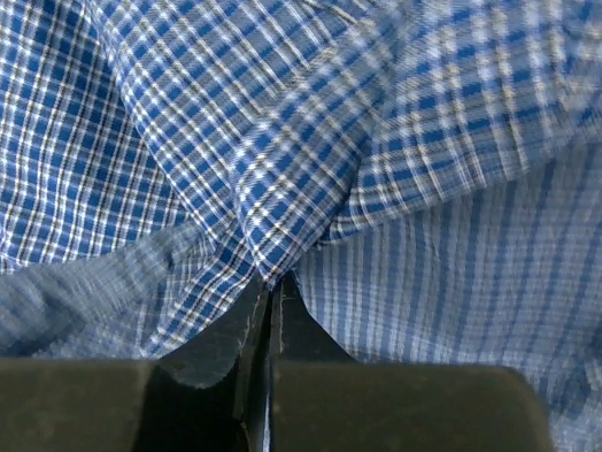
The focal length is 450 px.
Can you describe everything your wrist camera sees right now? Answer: Blue and white checked fabric fills nearly the whole view, with folds and creases running through it. At the bottom edge are dark gripper fingers, with their tips meeting at a bunched fold of the cloth. Some parts of the fabric look blurred.
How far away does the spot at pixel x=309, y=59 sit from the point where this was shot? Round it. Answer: 13 centimeters
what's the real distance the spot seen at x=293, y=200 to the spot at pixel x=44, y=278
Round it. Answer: 17 centimeters
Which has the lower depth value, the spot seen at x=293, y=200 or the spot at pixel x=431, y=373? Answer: the spot at pixel x=431, y=373
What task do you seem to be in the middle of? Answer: I seem to be gripping and handling a piece of cloth, perhaps to lift, spread or fold it.
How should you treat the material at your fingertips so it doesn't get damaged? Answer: Hold it firmly but move slowly, without yanking.
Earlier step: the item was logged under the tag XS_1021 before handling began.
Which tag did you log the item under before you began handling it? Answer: The item was logged under the tag XS_1021.
